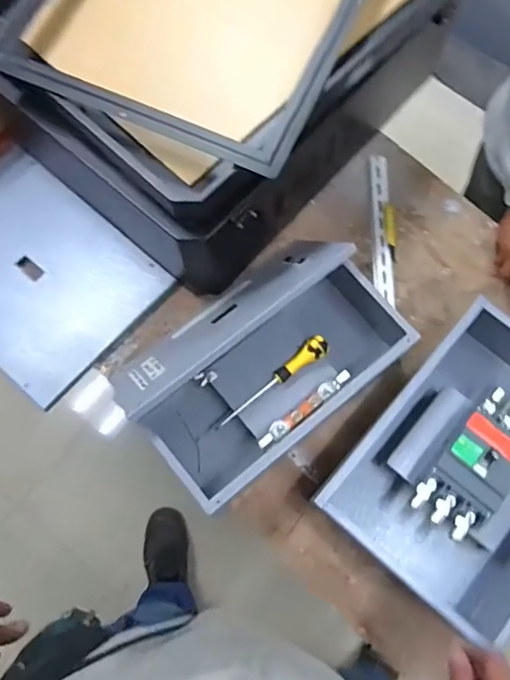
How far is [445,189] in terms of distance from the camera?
0.96 m

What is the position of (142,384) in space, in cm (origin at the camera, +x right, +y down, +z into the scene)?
(-16.3, 6.7, 76.6)

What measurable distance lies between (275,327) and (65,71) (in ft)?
1.62

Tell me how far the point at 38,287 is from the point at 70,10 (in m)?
0.43

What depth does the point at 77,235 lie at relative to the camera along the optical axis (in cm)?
92.9

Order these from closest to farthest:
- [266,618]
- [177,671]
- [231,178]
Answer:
[177,671] → [231,178] → [266,618]

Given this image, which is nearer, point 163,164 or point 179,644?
point 179,644

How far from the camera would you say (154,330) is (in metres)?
0.89

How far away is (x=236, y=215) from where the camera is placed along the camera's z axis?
2.419 ft

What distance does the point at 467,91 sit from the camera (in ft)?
6.12

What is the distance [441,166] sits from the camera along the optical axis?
1968 mm

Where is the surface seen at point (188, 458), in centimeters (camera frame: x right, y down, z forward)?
(-10.5, 19.3, 83.0)

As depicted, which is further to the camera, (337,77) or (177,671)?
(337,77)

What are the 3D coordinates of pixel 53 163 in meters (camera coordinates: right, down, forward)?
(-0.356, -0.313, 0.951)

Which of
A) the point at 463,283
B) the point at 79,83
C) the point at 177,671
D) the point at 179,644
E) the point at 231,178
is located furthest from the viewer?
the point at 463,283

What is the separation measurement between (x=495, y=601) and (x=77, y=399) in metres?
1.30

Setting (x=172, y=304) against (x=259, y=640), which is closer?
(x=259, y=640)

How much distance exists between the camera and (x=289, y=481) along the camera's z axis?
0.81 m

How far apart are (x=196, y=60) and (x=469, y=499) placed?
789 millimetres

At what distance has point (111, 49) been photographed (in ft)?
2.66

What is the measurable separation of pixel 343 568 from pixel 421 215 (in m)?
0.64

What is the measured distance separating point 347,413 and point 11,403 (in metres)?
1.19

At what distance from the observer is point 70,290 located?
90.8 cm
